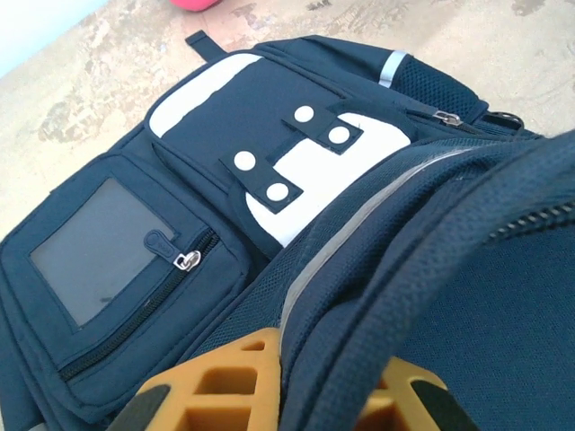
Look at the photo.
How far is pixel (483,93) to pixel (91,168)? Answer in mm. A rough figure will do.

Approx. 349mm.

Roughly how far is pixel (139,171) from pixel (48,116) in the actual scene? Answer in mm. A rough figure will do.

Approx. 268mm.

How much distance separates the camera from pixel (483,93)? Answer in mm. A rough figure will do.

Approx. 334mm.

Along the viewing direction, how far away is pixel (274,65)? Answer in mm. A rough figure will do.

Approx. 253mm.

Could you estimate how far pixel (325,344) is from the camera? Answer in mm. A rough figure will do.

Approx. 61mm.

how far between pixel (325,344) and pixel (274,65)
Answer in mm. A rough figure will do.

Approx. 233mm.

